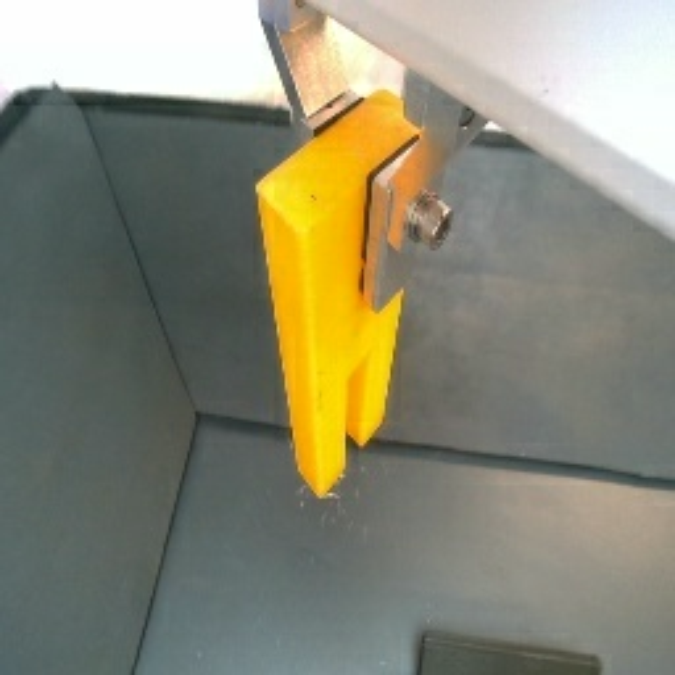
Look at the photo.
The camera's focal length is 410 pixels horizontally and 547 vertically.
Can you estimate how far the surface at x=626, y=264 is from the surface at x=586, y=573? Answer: About 194 mm, straight-line.
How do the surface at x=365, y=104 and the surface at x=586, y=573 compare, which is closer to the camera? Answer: I'd say the surface at x=365, y=104.
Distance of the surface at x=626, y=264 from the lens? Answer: About 339 mm.
